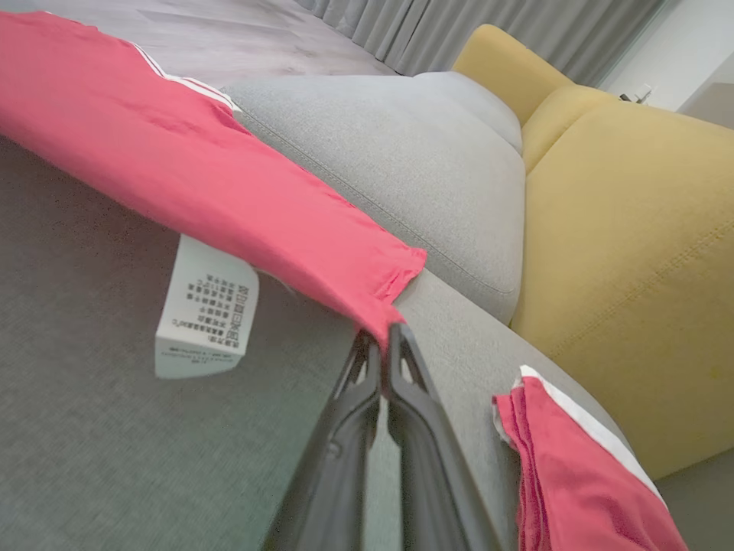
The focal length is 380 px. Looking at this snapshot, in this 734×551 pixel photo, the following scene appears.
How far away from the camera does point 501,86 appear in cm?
244.3

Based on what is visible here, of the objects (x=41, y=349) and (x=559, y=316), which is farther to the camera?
(x=559, y=316)

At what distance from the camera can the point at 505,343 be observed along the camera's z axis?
358 millimetres

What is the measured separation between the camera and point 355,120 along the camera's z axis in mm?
631

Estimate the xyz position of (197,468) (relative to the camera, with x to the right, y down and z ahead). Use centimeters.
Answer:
(-6.9, 7.8, 14.8)

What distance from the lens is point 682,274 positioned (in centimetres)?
40.8

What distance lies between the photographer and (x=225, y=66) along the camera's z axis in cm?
153.9

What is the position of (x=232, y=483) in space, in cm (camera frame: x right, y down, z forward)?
(-5.5, 8.6, 15.0)

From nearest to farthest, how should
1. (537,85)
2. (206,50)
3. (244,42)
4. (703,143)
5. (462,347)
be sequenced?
(462,347) < (703,143) < (206,50) < (244,42) < (537,85)

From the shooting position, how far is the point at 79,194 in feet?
0.70

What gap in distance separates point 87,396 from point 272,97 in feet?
1.71

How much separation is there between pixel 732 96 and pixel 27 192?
5.431 ft

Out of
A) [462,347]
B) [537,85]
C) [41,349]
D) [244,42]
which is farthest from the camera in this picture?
[537,85]

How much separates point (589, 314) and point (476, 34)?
256.0 cm

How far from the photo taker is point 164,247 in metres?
0.22

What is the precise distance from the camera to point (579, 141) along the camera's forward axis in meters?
1.05

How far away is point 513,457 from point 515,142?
5.318ft

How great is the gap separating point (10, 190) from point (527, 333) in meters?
0.58

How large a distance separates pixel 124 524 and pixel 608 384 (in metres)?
0.55

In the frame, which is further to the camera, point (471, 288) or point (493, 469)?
point (471, 288)

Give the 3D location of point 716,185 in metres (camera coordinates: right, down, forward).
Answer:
(0.406, -0.105, 0.419)

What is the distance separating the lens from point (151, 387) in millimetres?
160

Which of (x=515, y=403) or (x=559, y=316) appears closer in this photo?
(x=515, y=403)
